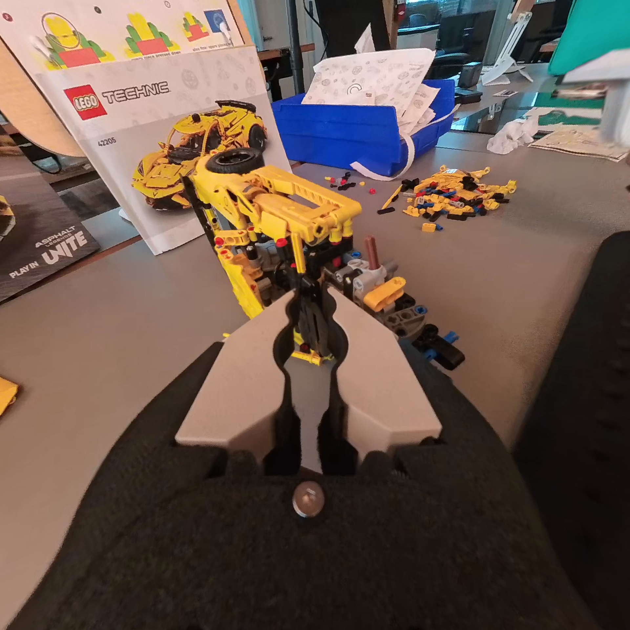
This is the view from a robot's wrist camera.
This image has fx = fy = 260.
lens-to-point (101, 522) distance = 50 millimeters
point (85, 132) z distance from camera = 280 millimeters
nearer the camera, point (511, 447) or point (117, 123) = point (511, 447)
